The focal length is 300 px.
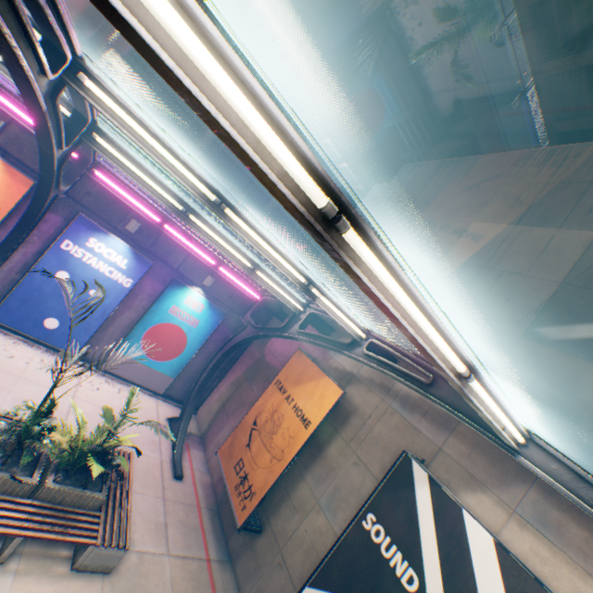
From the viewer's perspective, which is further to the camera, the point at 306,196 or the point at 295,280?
the point at 295,280

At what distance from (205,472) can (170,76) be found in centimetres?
1197

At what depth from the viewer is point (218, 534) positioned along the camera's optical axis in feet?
28.0

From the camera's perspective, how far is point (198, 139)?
1873cm

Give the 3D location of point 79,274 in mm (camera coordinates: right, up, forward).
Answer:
(-7334, 735, 10008)

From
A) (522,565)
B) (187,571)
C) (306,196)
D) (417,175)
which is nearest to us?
(306,196)

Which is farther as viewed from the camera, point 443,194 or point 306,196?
point 443,194

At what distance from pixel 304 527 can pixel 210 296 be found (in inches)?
335

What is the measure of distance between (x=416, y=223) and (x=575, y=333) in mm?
6189

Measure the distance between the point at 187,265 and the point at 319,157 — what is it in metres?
10.8

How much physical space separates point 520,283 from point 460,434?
391 centimetres

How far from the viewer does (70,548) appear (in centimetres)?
580

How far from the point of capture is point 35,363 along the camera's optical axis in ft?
30.8

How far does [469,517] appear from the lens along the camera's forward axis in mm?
4746

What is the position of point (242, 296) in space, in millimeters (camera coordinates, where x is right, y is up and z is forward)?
(-2368, -20, 12953)

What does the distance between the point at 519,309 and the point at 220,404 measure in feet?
36.3

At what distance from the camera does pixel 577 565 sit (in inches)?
170

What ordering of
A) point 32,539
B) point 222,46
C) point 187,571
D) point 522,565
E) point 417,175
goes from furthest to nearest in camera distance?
1. point 417,175
2. point 187,571
3. point 32,539
4. point 522,565
5. point 222,46

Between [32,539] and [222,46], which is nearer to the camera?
[222,46]

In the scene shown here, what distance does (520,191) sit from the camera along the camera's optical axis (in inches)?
343

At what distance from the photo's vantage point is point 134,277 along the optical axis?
10781 millimetres

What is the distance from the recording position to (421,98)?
11117 millimetres

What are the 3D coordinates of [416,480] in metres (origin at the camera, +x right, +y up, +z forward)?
(2.23, -3.42, 5.52)
